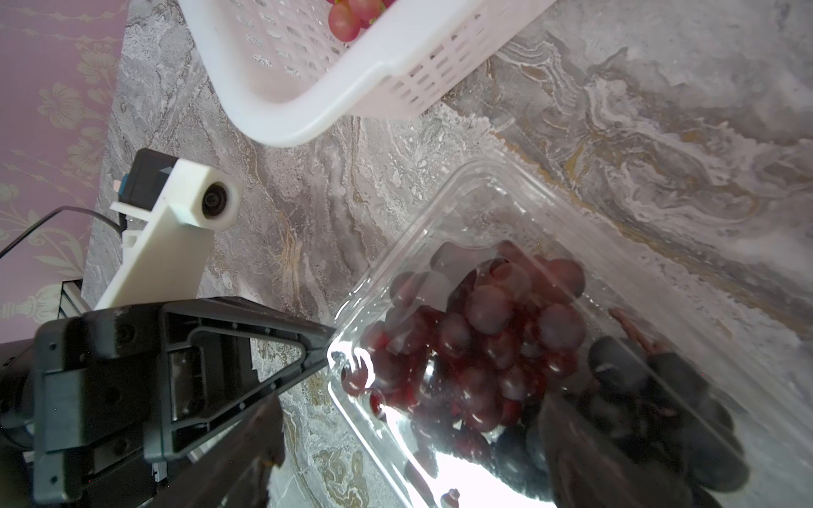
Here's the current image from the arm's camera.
Query: If the image were flipped top to bottom before planning, on which side, left or right, would the container at pixel (619, 454) appear?
Result: Right
Query: Which way, left or right, should the robot turn its wrist to bring the container at pixel (619, 454) to the middle of the picture?
Result: Right
